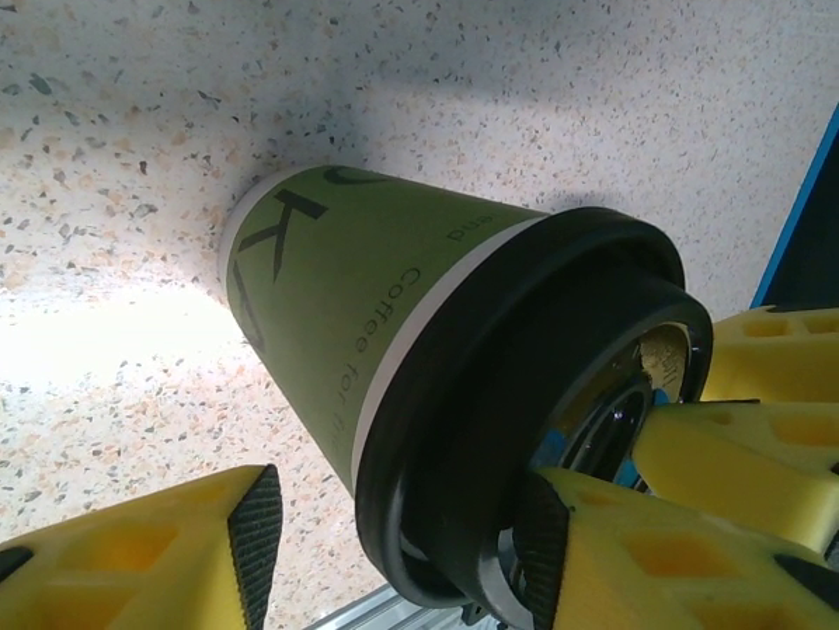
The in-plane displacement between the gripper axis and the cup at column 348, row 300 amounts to 0.9 cm left and 2.5 cm up.
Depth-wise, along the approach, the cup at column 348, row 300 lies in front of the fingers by 2.3 cm.
